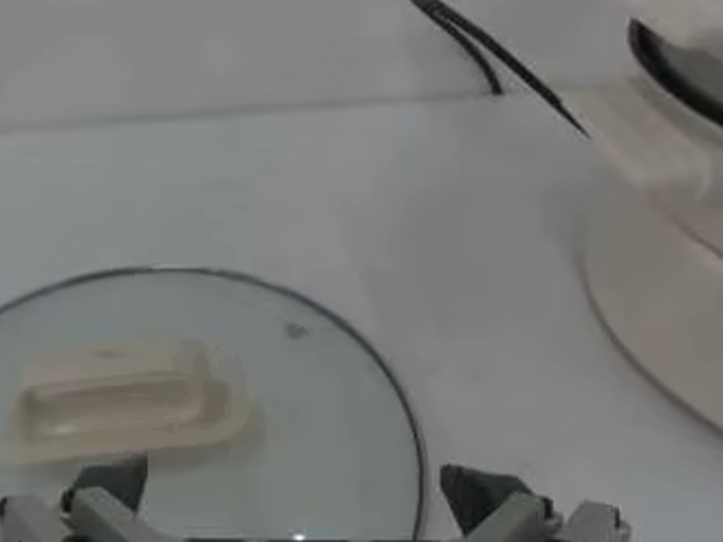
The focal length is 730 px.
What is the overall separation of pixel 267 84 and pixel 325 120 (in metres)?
0.056

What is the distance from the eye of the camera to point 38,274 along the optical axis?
434 millimetres

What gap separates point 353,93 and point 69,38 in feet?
0.776

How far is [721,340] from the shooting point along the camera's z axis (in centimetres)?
35.9

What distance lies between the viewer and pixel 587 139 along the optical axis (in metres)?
0.604

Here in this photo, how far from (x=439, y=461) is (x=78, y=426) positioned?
17.0 cm

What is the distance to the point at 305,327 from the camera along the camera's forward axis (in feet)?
1.342

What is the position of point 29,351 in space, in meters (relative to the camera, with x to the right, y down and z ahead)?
(-0.182, 0.044, 0.375)

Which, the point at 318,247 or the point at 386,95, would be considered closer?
the point at 318,247

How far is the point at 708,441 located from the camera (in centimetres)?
37.6

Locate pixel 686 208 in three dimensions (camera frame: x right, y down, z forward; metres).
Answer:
(0.140, -0.027, 0.341)

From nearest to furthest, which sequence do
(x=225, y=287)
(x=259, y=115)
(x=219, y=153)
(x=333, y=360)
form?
1. (x=333, y=360)
2. (x=225, y=287)
3. (x=219, y=153)
4. (x=259, y=115)

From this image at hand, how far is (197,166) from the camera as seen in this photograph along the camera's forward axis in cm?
54.4

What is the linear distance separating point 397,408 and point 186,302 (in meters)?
0.138

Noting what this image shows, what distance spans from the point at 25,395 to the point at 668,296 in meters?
0.306

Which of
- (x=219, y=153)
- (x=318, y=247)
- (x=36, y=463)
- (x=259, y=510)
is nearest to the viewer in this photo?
(x=36, y=463)

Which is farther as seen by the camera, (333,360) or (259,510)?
(333,360)

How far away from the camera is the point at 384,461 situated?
343mm

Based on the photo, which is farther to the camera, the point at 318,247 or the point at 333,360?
the point at 318,247

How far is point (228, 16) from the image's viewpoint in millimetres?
565

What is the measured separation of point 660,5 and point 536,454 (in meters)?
0.201

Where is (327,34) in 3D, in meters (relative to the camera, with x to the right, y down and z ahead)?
(-0.030, -0.190, 0.593)

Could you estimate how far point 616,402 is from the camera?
39.1 cm
